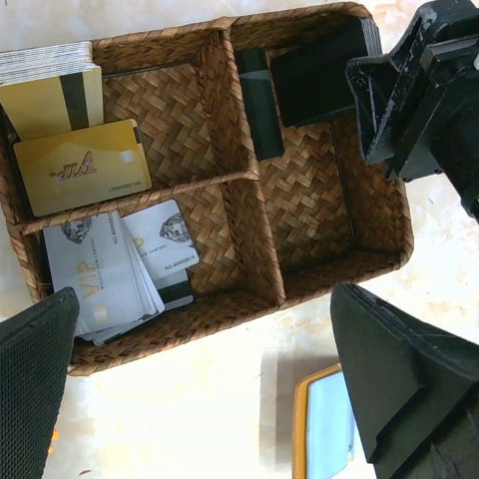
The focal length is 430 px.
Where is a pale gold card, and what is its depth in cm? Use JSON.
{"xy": [84, 165], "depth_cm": 31.7}
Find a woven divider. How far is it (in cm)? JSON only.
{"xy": [295, 219], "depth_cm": 37.4}
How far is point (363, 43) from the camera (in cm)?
28.8
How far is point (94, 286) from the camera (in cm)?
30.4
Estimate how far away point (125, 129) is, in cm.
32.2
